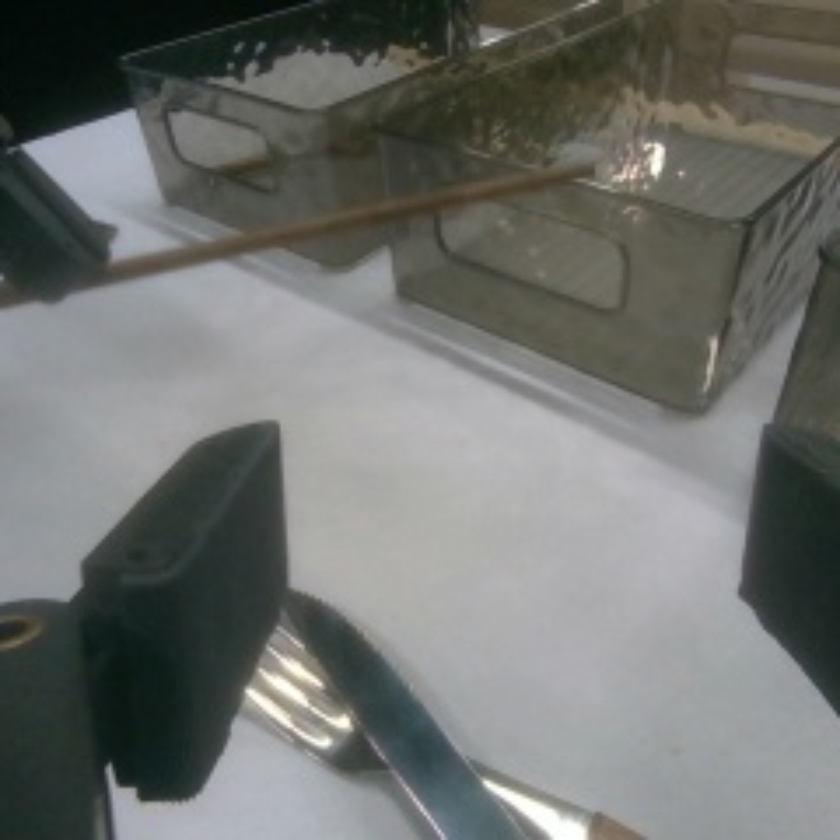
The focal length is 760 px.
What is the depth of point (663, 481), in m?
0.25
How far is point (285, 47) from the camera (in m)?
0.46
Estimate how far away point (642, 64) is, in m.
0.45
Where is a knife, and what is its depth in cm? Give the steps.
Location: (439, 778)
Edges: (371, 743), (421, 705)
Size in pixels = √((421 − 371)² + (743 − 705)²) = 63 px
Physical size ≈ 1.4 cm
Depth = focal length × physical size / size in pixels = 760 × 1.4 / 63 = 16.9 cm
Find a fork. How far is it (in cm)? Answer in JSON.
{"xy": [295, 701], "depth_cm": 19.5}
